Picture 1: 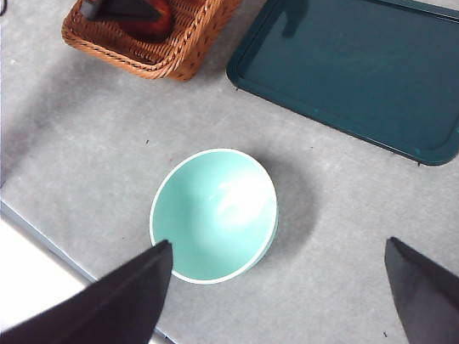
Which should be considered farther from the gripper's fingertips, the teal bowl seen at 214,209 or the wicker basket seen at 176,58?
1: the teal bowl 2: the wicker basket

2

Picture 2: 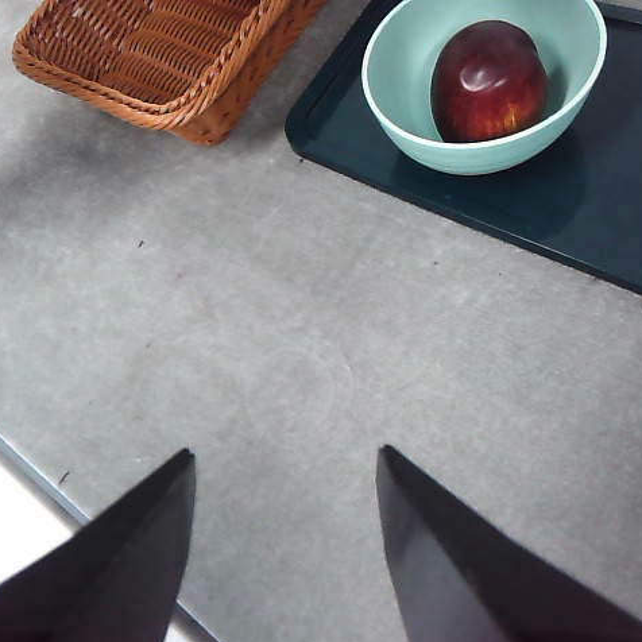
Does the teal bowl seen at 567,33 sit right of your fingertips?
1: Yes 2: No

1

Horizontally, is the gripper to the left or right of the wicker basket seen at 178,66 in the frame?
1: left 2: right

2

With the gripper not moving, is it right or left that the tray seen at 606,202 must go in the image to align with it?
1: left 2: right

1

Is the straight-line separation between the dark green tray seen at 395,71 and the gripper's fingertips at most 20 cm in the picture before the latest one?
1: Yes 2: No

2

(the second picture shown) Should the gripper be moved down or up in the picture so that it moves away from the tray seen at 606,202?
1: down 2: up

1

